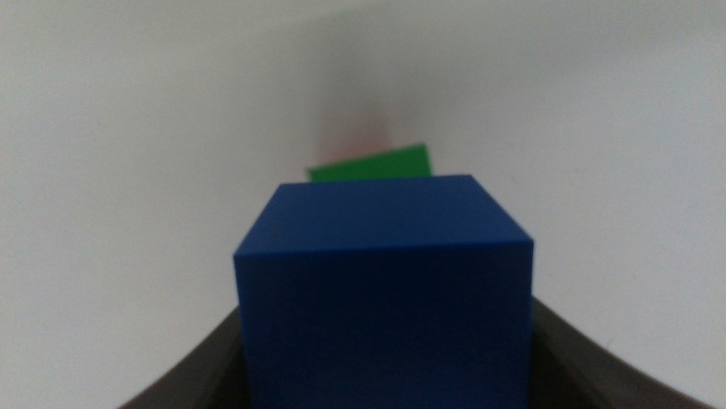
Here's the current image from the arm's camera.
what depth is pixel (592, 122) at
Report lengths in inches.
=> 11.9
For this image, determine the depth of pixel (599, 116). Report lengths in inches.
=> 11.9
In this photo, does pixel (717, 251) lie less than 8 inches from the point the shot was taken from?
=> No.
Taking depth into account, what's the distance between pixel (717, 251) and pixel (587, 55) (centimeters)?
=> 14.0
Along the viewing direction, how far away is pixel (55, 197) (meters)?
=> 0.292
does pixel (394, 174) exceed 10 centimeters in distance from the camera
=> Yes.
